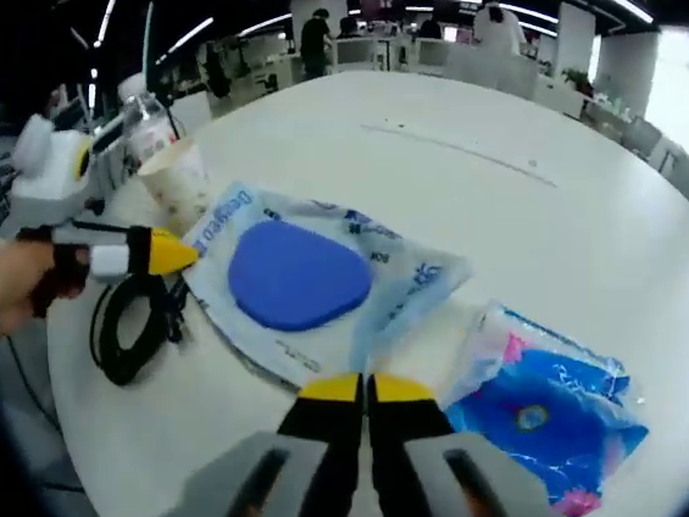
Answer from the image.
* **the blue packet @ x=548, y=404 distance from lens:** 8 centimeters.
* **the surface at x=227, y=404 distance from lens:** 12 centimeters.
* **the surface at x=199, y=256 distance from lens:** 19 centimeters.
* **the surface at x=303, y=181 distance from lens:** 26 centimeters.
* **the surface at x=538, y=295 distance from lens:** 14 centimeters.
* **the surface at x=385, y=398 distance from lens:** 9 centimeters.
